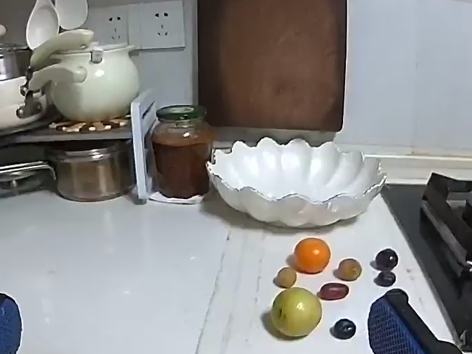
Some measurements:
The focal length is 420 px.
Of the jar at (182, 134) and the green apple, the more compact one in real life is the green apple.
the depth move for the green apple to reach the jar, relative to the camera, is farther
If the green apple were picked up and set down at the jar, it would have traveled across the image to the left.
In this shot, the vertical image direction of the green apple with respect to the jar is down.
